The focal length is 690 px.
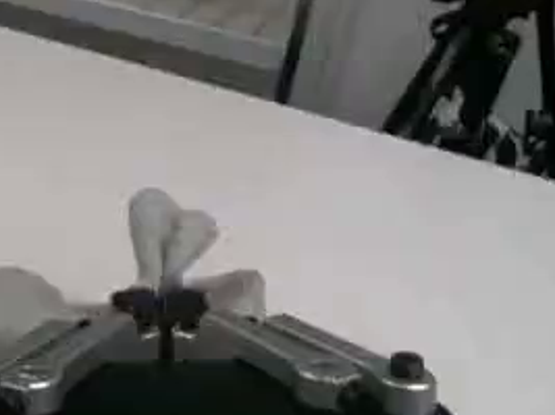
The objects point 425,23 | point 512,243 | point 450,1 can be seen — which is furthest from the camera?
point 425,23

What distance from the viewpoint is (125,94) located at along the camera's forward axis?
1.769 ft

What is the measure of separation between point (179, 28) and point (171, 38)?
0.064ft

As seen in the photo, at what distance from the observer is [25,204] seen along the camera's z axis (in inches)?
14.60

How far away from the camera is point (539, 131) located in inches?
41.97

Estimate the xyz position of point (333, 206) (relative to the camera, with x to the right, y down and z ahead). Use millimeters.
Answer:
(33, -1, 459)

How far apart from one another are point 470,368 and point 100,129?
27.6cm

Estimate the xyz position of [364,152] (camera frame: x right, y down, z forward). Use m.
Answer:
(0.063, -0.043, 0.544)

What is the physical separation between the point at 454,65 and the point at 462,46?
0.087ft

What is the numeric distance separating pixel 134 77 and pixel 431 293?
31.1 centimetres

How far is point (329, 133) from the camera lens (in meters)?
0.561

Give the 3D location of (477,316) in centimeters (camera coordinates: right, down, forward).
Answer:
(10.1, 5.6, 39.1)

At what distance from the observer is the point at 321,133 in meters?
0.558

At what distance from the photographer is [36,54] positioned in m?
0.571

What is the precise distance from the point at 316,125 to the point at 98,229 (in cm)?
24.9

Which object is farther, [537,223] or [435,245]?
[537,223]

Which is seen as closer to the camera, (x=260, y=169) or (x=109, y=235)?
(x=109, y=235)

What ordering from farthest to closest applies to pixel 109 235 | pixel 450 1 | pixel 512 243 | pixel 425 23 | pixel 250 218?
1. pixel 425 23
2. pixel 450 1
3. pixel 512 243
4. pixel 250 218
5. pixel 109 235

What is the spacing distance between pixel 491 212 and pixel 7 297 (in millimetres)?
342

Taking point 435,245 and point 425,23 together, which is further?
point 425,23

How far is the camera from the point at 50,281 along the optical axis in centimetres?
32.0

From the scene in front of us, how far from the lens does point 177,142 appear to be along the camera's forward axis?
48.3 cm

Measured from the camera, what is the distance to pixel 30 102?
48.9 cm
